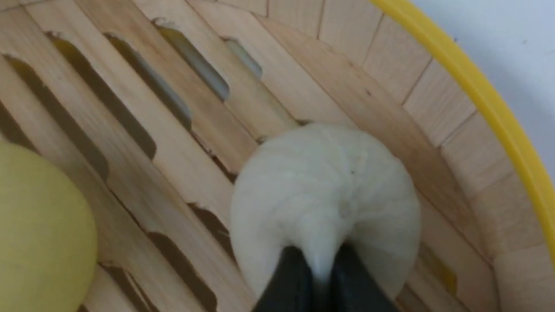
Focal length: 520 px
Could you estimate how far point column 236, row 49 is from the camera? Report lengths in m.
0.172 m.
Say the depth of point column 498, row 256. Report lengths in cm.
14.6 cm.
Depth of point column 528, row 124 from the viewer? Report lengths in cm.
20.1 cm.
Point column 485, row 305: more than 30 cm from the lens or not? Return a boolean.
False
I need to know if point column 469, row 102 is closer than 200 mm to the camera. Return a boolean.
True
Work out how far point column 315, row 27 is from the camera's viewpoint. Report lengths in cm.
16.3 cm.
